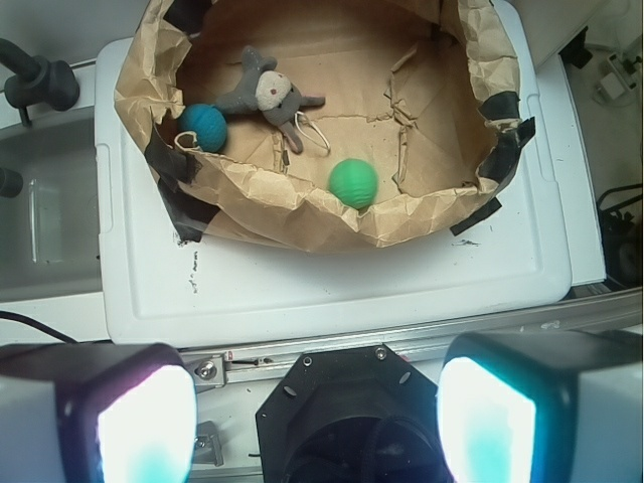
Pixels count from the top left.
Q: Range to the point at [220, 82]?
A: 291 millimetres
Q: Estimate the true distance between the point at [413, 255] and the point at [220, 82].
A: 229 millimetres
Q: Work out how far the point at [358, 306] is from the camera's viewpoint.
A: 284 millimetres
Q: Depth estimate for the point at [509, 209], please.
A: 292 millimetres
